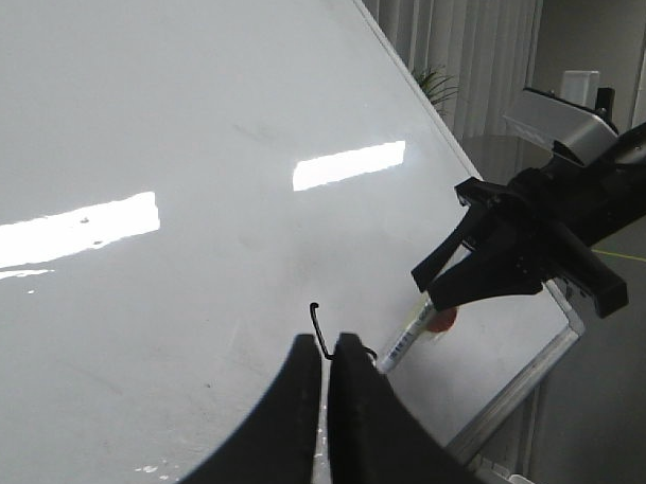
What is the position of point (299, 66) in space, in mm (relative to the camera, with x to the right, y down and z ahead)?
(-25, -192, 563)

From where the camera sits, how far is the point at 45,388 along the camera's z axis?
0.27 metres

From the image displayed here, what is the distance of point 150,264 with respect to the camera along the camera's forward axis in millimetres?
337

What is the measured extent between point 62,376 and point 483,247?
261 mm

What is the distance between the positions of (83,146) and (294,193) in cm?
17.4

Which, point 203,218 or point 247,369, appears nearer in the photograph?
point 247,369

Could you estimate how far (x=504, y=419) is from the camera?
0.47 metres

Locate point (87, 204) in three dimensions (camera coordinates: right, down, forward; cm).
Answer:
(-14.7, -2.3, 33.0)

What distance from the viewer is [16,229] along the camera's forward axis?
11.69 inches

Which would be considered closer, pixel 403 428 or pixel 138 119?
pixel 403 428

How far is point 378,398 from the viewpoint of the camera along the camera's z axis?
0.09 metres

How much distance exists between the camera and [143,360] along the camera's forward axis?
30.6 centimetres

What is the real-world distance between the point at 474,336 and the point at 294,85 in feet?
1.03

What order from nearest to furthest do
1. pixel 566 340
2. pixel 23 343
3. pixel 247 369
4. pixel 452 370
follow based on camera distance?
pixel 23 343
pixel 247 369
pixel 452 370
pixel 566 340

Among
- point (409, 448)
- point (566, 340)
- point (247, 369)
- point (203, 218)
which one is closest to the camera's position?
point (409, 448)

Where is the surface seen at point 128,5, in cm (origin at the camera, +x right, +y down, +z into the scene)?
(-16.2, -19.7, 43.4)

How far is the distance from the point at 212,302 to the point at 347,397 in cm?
27.7

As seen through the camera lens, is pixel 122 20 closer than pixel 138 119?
No

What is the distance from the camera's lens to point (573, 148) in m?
0.28

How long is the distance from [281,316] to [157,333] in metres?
0.09

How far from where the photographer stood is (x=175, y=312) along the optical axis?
332mm

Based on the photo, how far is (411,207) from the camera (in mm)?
563

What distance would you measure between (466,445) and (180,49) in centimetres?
40.8
